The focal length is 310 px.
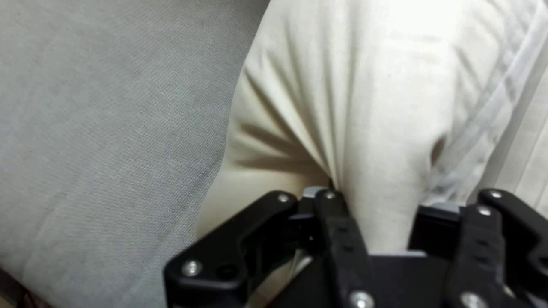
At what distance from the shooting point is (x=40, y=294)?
398 millimetres

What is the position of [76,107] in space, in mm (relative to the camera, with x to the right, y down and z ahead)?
(-260, -60, 407)

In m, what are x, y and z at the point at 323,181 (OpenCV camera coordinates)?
(0.024, 0.014, 0.163)

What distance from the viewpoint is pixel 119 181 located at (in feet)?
1.28

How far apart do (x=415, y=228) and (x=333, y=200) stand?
32 millimetres

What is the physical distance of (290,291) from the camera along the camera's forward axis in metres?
0.08

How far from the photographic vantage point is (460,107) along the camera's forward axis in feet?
0.42

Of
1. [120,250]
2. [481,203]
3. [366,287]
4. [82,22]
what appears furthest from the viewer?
[82,22]

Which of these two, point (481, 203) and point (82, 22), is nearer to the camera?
point (481, 203)

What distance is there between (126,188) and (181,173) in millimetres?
72

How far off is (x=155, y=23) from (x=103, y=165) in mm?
196

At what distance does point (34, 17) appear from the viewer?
0.43 meters

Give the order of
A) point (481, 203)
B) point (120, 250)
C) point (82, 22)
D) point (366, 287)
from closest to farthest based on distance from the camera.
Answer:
point (366, 287) → point (481, 203) → point (120, 250) → point (82, 22)

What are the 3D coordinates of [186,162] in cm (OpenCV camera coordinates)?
(-11.1, 1.1, 38.3)

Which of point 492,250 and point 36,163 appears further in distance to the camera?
point 36,163

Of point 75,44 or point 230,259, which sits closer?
point 230,259

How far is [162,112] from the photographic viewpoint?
395 millimetres

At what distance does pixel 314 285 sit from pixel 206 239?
36 millimetres

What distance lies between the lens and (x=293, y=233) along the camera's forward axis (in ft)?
0.40

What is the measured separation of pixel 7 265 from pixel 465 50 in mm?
535

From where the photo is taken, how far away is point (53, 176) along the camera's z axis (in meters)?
0.40

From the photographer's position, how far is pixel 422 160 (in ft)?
0.41

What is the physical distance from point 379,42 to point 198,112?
290 mm
